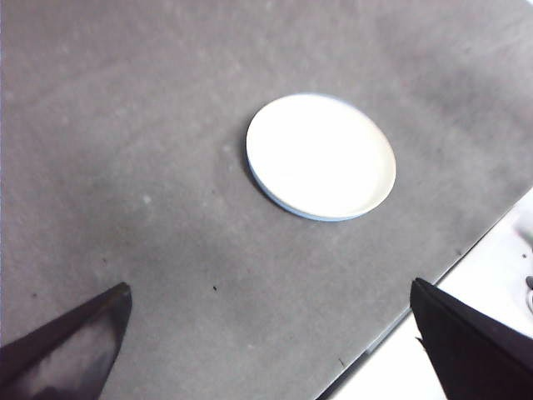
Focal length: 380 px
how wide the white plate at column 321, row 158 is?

approx. 20.5 cm

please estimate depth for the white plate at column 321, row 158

approx. 51.9 cm

